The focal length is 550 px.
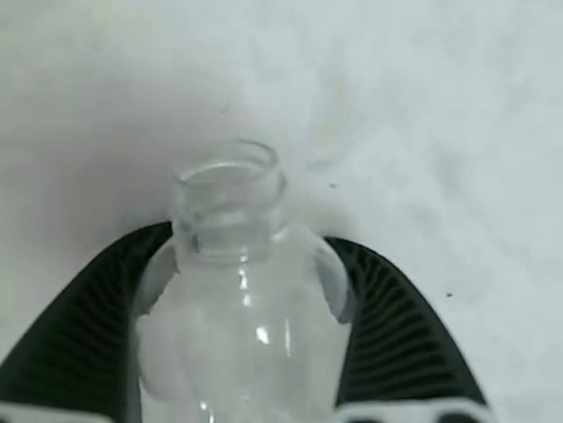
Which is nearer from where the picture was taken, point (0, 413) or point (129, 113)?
point (0, 413)

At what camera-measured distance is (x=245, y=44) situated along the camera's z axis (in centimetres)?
12.1

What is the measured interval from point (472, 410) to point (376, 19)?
0.08m

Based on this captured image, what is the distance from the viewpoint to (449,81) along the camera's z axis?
12.8cm

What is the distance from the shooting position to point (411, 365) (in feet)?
0.30

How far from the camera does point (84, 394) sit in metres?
0.08

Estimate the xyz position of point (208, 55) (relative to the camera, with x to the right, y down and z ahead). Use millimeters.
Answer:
(-16, -35, 122)

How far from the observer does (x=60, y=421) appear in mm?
77

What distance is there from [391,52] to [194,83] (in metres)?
0.04

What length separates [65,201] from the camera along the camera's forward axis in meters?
0.14

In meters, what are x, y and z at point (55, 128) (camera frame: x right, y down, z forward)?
(-0.053, -0.019, 0.127)

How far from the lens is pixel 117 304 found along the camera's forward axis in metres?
0.10

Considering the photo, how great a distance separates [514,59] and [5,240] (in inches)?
5.16

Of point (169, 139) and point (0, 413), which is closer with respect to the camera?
point (0, 413)

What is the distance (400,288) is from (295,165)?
1.57 inches

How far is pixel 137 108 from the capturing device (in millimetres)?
126

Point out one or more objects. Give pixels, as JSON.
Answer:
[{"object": "uncapped clear bottle", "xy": [231, 198]}]
